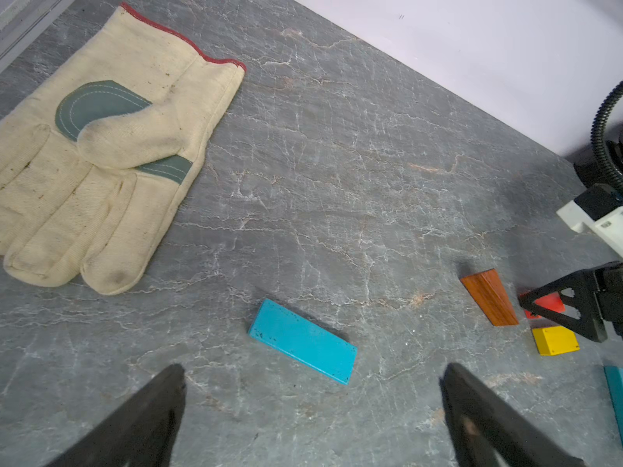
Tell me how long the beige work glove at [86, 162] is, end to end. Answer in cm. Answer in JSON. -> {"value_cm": 24.8}
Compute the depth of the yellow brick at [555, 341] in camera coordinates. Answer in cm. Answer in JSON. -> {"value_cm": 31.6}
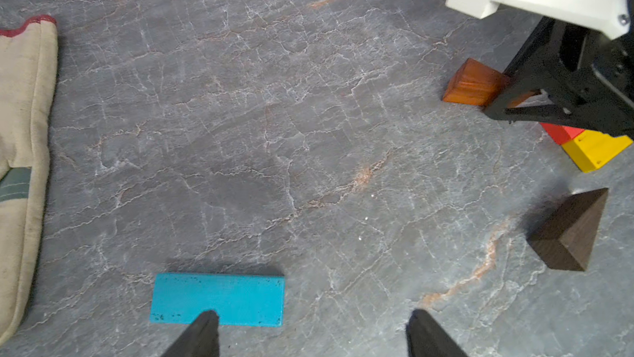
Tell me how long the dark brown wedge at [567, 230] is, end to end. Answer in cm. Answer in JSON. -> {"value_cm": 6.2}
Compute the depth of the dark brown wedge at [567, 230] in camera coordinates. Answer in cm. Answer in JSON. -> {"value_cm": 20.0}
